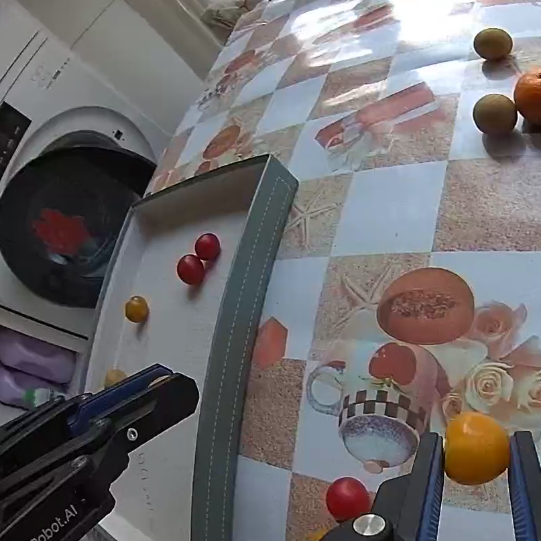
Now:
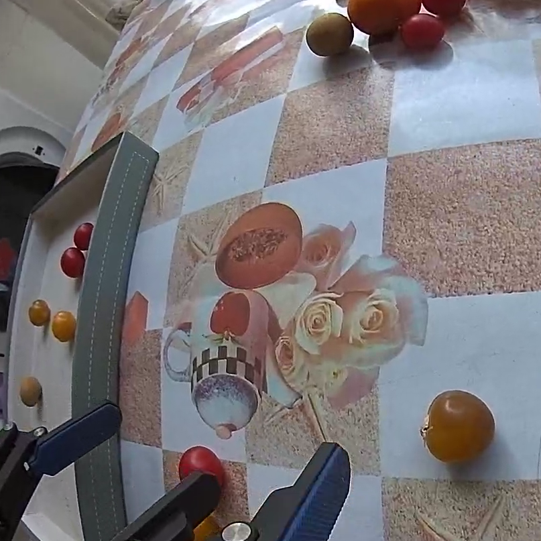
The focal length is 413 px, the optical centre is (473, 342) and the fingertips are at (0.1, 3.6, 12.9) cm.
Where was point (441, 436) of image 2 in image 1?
out of view
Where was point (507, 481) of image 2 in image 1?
out of view
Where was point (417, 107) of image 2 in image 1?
out of view
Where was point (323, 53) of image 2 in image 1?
[487, 131]
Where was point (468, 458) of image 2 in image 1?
out of view
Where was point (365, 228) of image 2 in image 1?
[535, 312]
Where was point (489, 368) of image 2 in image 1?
out of view
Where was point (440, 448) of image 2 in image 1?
out of view
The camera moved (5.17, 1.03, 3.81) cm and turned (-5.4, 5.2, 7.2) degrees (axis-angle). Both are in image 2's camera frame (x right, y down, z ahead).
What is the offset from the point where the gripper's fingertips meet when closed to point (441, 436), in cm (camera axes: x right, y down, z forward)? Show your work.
In image 1: out of view, so can't triangulate
Estimated depth ~ 12.1 cm
Right of the camera = (x - centre x) * depth / focal length = (441 - 473) * 12.1 / 413 = -0.9 cm
Down from the camera = (y - centre y) * depth / focal length = (436 - 342) * 12.1 / 413 = 2.8 cm
From the fingertips = (right, down, depth) - fingertips = (-0.9, 2.8, 12.1) - (0.1, 3.6, 12.9) = (-1.0, -0.8, -0.8) cm
If I closed now, would that point be between the fingertips? maybe
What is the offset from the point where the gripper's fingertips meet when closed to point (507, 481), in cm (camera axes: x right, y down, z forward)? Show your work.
In image 1: out of view, so can't triangulate
Estimated depth ~ 13.3 cm
Right of the camera ~ 1.1 cm
Down from the camera ~ 4.7 cm
From the fingertips = (right, down, depth) - fingertips = (1.1, 4.7, 13.3) - (0.1, 3.6, 12.9) = (1.0, 1.1, 0.4) cm
If I closed now, would that point be between the fingertips? maybe
